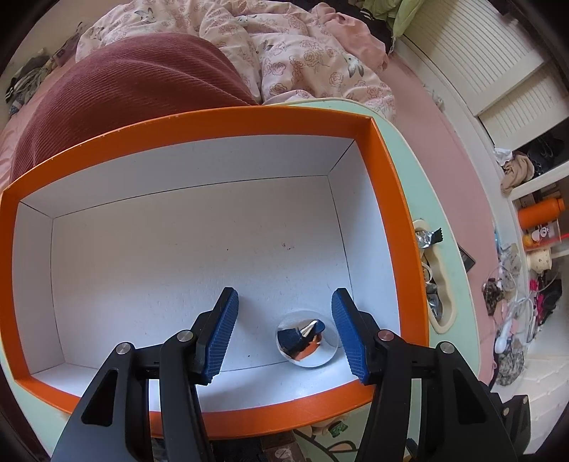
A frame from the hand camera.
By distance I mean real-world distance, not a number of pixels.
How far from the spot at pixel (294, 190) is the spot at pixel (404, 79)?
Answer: Estimated: 805 millimetres.
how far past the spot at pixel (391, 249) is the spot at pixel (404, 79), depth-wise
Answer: Depth difference is 444 millimetres.
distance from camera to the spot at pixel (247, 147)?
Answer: 105 millimetres from the camera.
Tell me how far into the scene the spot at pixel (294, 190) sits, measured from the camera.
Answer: The camera is 138 millimetres from the spot at pixel (294, 190).
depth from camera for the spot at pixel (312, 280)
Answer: Approximately 131 millimetres.
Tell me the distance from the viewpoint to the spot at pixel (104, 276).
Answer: Its depth is about 106 millimetres.
